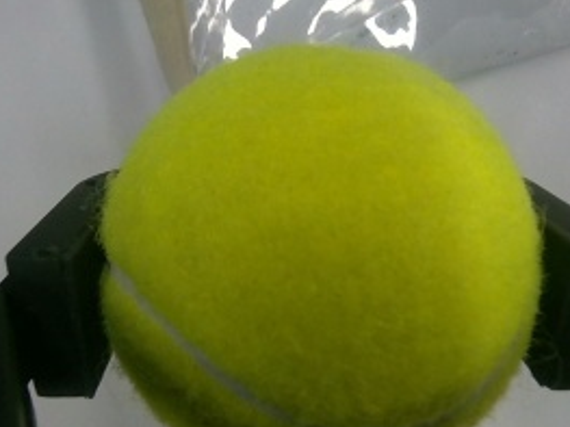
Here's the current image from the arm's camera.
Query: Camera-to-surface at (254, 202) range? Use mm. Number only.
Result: 62
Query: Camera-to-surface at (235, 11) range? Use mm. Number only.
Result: 221
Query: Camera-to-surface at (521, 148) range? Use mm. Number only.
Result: 207
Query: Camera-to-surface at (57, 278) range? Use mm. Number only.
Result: 71
